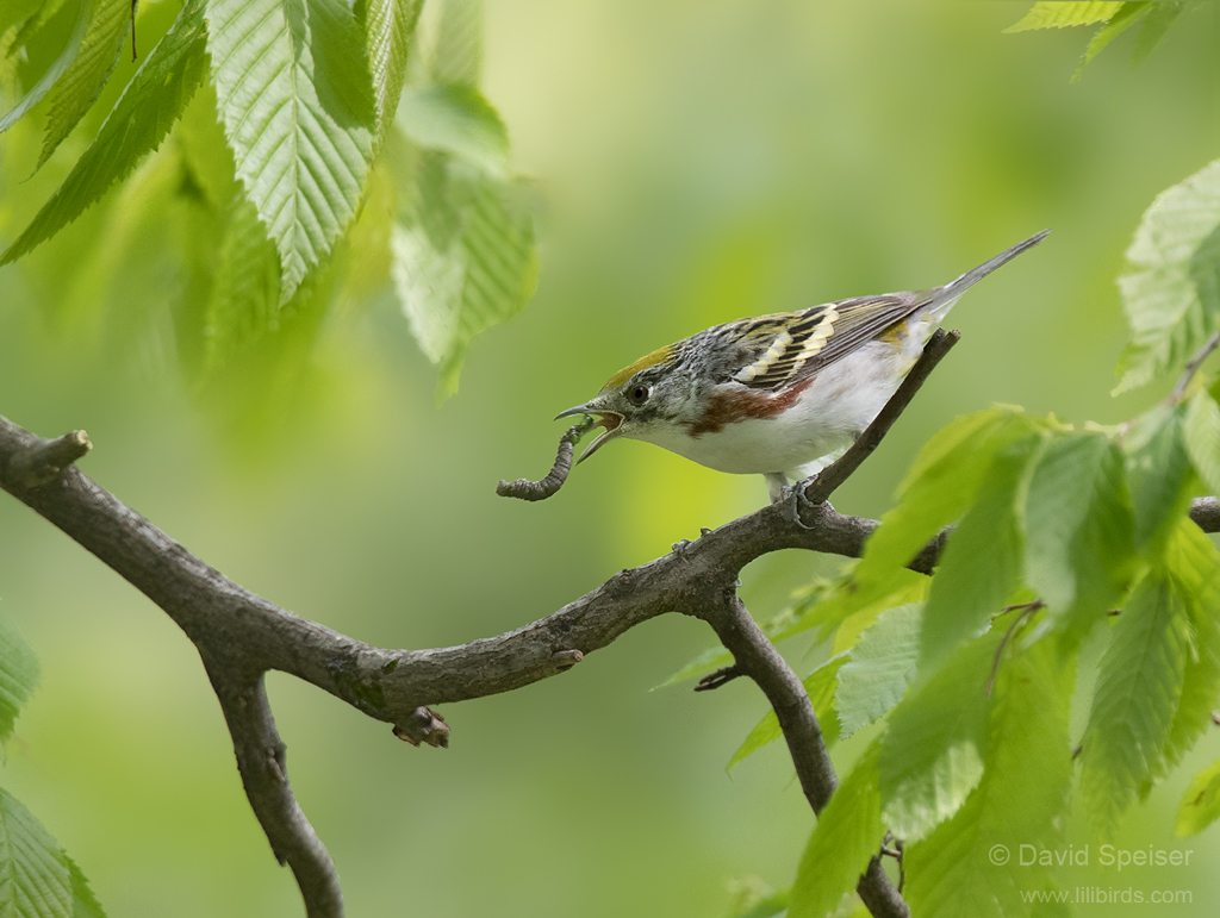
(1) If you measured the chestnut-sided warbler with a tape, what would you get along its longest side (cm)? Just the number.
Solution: 11.8
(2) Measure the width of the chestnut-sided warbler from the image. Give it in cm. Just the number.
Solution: 3.8
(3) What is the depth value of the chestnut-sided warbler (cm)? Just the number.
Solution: 34.9
